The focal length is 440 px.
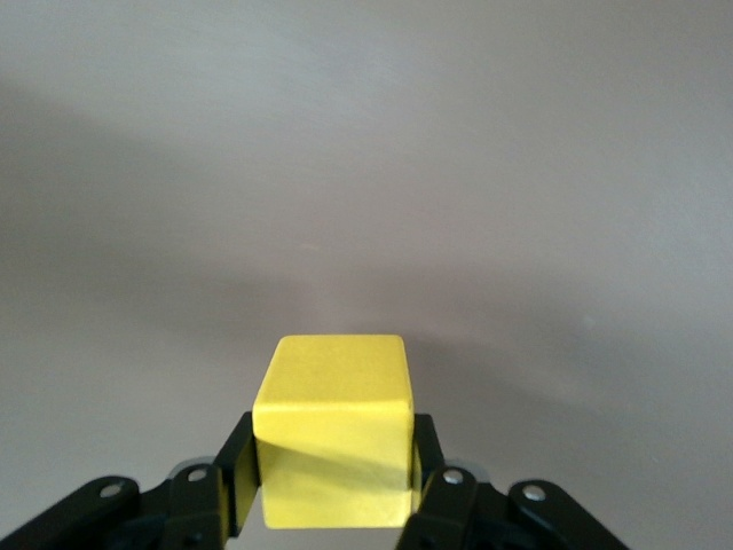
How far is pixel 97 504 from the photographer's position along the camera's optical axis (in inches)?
3.99

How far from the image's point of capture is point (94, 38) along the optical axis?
26.5 cm

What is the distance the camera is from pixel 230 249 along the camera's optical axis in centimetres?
28.5

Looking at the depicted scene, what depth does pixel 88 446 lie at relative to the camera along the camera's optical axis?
33.2cm

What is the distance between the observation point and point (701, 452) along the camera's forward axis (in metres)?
0.280

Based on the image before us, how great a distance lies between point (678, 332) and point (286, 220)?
0.248 meters

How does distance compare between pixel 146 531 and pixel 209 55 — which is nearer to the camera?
pixel 146 531

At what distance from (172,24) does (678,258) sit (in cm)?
32.7

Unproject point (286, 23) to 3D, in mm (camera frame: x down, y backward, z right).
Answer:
(-145, -252, -47)

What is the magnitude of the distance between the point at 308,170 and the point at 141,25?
0.427 feet

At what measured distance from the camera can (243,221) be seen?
0.919ft

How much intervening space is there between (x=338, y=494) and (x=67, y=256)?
26.5cm

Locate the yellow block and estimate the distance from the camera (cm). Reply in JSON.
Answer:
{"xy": [332, 441], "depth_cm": 13.5}

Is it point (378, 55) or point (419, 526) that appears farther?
point (378, 55)

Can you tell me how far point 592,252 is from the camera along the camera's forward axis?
261 millimetres

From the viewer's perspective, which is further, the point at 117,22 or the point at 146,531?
the point at 117,22

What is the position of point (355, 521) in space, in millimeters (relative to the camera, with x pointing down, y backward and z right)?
(80, -144, -5)

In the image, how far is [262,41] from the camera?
255mm
